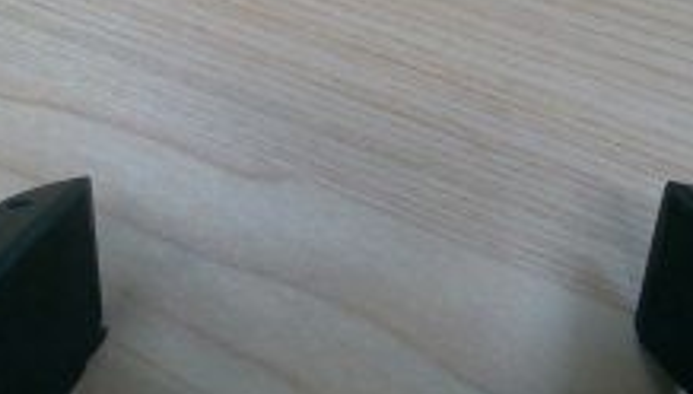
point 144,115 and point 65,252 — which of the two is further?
point 144,115

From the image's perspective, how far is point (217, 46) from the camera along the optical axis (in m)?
0.124

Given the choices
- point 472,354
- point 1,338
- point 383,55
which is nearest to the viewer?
point 1,338

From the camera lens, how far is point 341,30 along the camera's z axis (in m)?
0.127

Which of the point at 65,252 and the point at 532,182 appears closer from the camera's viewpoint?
the point at 65,252

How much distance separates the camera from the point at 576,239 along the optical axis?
0.111 metres

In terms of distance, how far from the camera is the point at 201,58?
4.83 inches

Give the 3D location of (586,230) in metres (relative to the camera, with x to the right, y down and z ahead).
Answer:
(0.038, 0.005, 0.112)

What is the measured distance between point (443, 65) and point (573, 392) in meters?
0.059

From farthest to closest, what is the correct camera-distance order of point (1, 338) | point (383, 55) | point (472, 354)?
point (383, 55)
point (472, 354)
point (1, 338)

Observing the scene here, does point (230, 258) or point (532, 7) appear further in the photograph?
point (532, 7)

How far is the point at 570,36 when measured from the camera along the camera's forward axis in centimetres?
12.9

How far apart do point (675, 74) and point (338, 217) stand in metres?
0.067

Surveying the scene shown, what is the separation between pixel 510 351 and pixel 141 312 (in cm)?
5.4

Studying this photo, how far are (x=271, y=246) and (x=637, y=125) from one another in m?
0.066

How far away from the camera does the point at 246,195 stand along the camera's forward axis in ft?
0.364

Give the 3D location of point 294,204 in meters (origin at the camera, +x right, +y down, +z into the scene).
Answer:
(-0.009, 0.001, 0.111)

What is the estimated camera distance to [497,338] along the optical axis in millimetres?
103

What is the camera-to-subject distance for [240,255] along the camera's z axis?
0.106m

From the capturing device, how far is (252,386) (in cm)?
9.7

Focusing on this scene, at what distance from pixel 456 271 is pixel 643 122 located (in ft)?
0.146

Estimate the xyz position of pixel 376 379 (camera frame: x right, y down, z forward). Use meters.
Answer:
(0.004, 0.026, 0.099)
